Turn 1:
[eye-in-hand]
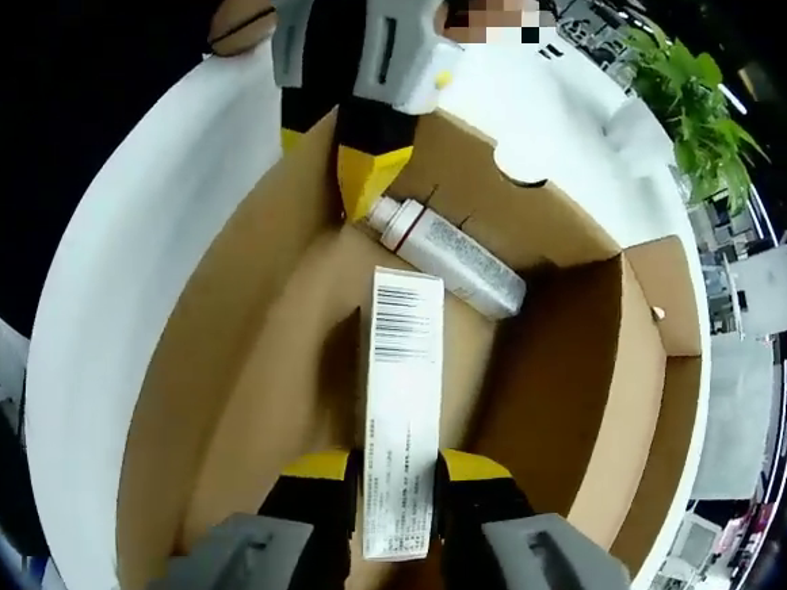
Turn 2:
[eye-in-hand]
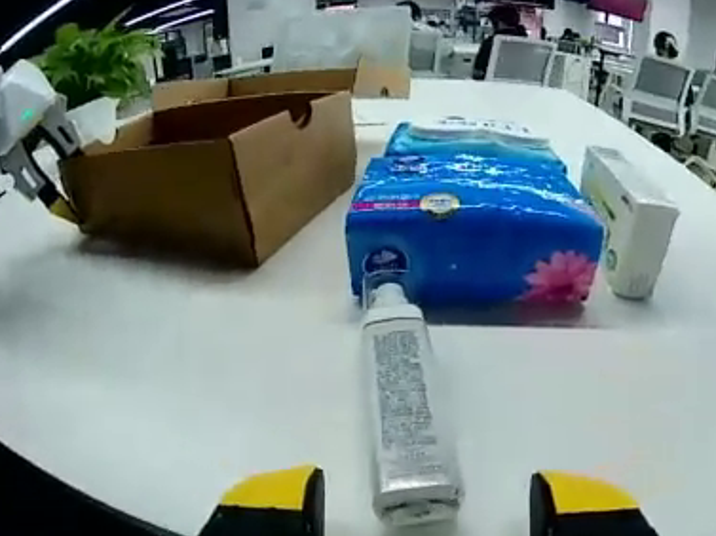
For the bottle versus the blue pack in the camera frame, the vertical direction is down.
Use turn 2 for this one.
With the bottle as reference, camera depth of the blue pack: farther.
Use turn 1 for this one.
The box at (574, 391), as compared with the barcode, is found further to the right in the image.
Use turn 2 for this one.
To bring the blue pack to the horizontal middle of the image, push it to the left.
